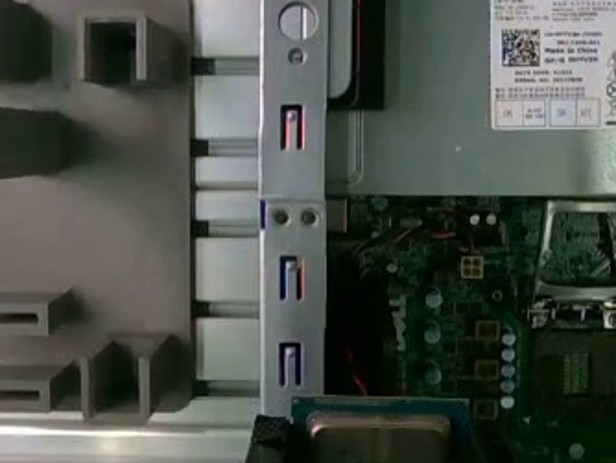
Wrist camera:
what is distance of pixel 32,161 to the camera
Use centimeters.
32.4cm
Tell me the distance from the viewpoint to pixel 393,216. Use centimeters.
33.9cm
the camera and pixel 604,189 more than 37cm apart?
nope
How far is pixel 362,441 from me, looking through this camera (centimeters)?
15.2cm
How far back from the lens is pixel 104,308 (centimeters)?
36.5cm
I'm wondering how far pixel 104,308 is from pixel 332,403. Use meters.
0.235m
